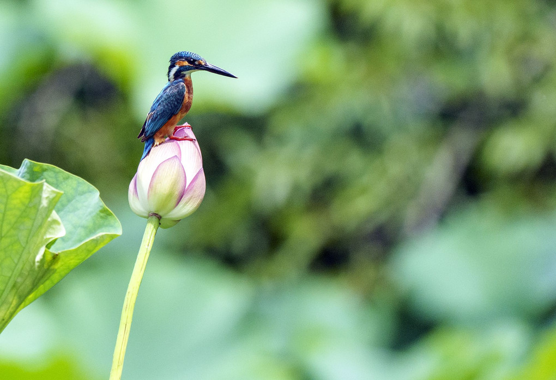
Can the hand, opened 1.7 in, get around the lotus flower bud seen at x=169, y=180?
no
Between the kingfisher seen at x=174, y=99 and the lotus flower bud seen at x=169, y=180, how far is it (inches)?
Somewhere around 3.6 in.
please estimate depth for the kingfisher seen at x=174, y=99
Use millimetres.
About 856 mm from the camera.
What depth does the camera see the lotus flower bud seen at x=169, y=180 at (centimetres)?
Maybe 81.7 cm.
